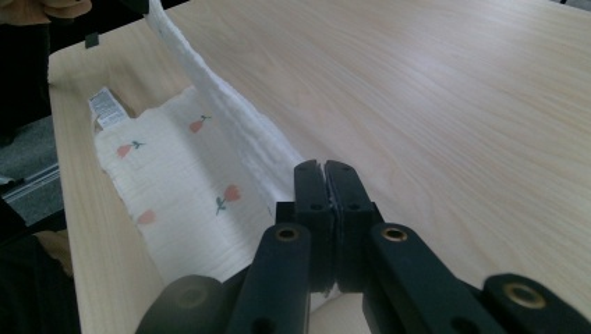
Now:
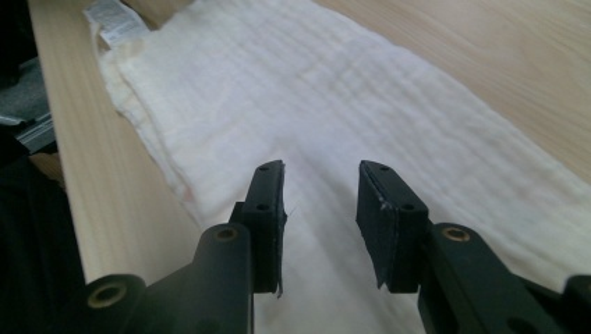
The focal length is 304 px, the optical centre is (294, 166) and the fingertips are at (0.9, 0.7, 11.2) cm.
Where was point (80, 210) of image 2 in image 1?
[80, 283]
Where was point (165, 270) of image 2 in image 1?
out of view
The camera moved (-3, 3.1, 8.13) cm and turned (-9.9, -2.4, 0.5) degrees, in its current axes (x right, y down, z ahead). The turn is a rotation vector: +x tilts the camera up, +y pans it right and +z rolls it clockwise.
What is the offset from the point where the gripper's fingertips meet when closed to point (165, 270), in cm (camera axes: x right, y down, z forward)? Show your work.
Match in image 1: out of view, so can't triangulate
Depth by eye ≈ 13.2 cm
Right of the camera = (x - centre x) · depth / focal length = (165 - 294) · 13.2 / 304 = -5.6 cm
Down from the camera = (y - centre y) · depth / focal length = (270 - 166) · 13.2 / 304 = 4.5 cm
From the fingertips = (right, down, depth) - fingertips = (-5.6, 4.5, 13.2) - (0.9, 0.7, 11.2) = (-6.5, 3.8, 2.0) cm
Between the fingers? no
